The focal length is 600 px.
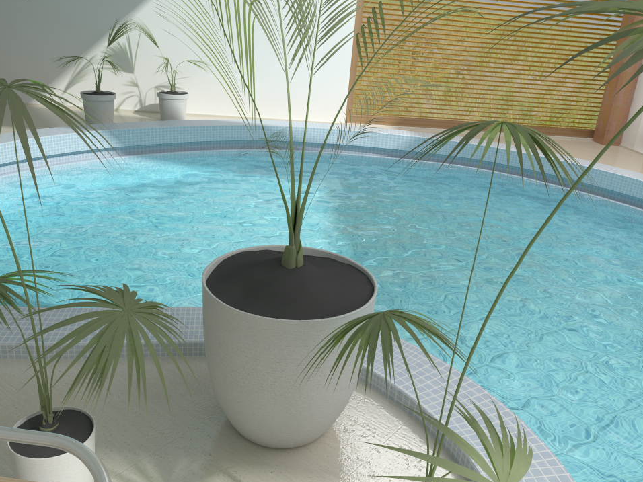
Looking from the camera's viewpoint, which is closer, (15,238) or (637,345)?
(637,345)

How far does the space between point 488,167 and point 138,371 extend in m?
7.23

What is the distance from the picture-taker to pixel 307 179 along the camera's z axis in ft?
22.5

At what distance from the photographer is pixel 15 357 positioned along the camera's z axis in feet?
8.94

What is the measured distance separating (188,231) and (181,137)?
2756mm

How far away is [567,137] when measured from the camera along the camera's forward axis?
9376 millimetres

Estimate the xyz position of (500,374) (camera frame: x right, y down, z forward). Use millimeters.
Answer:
(1024, 764, 3412)

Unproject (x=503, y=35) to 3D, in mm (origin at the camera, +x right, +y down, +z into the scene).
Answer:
(2804, -3172, 9146)

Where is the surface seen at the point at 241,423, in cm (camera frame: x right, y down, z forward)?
(-30, 68, 223)

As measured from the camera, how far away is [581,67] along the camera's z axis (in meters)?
13.8

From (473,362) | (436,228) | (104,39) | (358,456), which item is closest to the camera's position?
(358,456)

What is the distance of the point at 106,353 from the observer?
1487 millimetres

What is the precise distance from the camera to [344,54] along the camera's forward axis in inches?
334

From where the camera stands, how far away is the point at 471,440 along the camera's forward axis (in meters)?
2.34

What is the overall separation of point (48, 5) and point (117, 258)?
5069 mm

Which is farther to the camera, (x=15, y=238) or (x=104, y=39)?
(x=104, y=39)

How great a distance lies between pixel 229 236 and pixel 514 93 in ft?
38.6

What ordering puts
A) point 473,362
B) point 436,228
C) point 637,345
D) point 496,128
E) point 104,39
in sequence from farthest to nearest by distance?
point 104,39 → point 436,228 → point 637,345 → point 473,362 → point 496,128

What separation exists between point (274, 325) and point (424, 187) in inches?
208

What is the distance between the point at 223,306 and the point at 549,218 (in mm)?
1172

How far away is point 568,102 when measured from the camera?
14110 millimetres

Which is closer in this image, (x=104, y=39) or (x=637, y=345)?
(x=637, y=345)

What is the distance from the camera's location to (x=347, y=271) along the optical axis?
2401 millimetres
